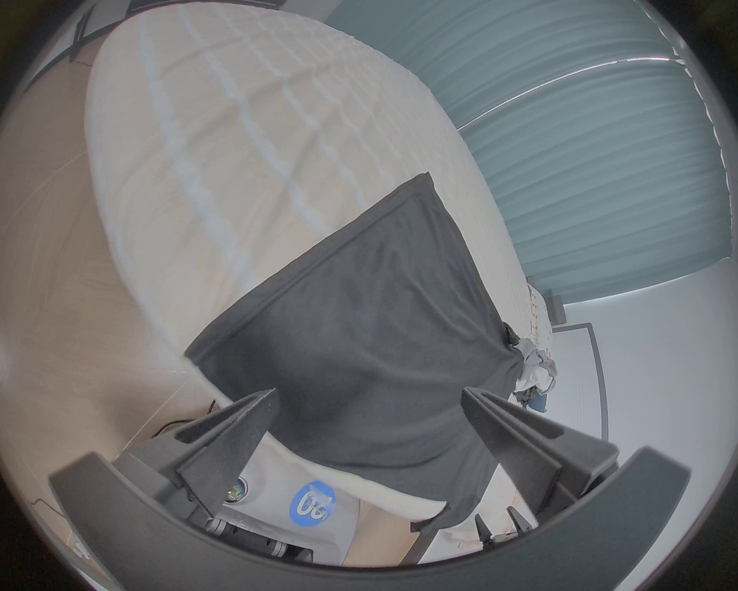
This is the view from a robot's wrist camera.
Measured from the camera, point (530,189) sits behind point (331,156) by 34.9 inches.
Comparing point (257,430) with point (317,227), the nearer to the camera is point (257,430).
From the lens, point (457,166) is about 22.9 inches away.
